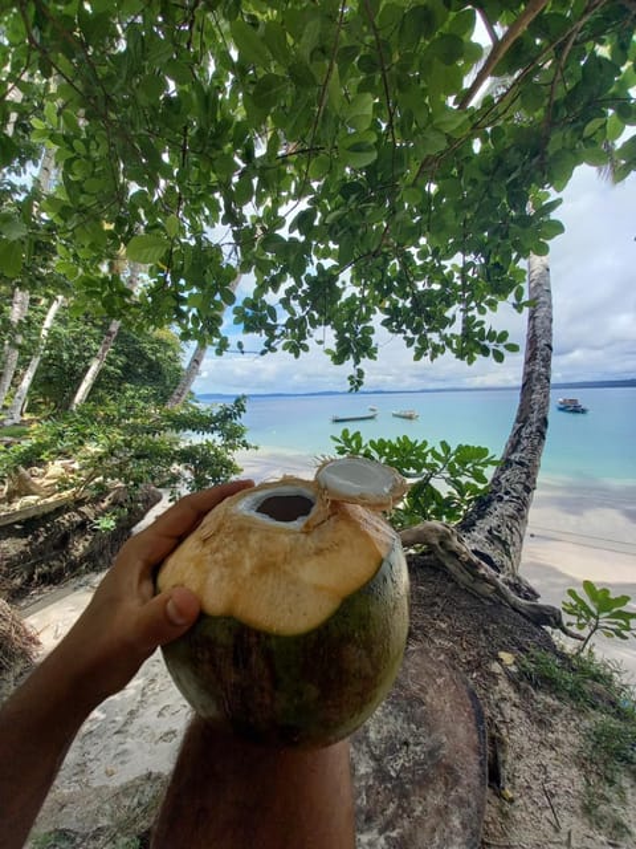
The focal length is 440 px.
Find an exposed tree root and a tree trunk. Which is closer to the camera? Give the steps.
Exposed tree root: pixel (477, 572), depth: about 201.6 cm
Tree trunk: pixel (509, 484), depth: about 265.3 cm
Depths: 201.6 < 265.3
Answer: exposed tree root
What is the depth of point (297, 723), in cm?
73.3
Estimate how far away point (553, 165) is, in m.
1.119
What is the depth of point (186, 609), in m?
0.727
